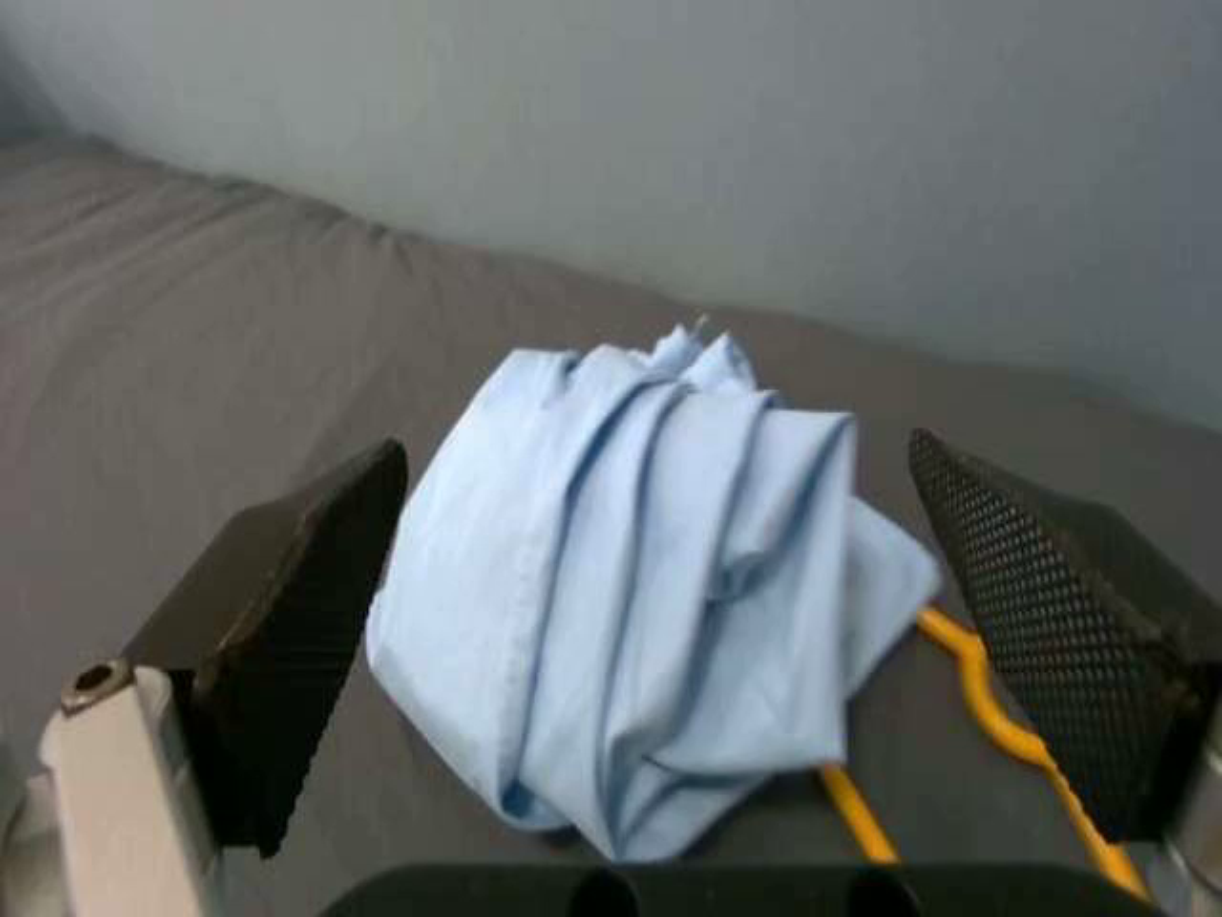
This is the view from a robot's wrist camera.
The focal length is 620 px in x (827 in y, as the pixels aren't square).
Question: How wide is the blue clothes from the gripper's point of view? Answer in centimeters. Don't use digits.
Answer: twenty-five centimetres

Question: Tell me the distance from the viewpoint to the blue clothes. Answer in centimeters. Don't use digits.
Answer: twenty-seven centimetres

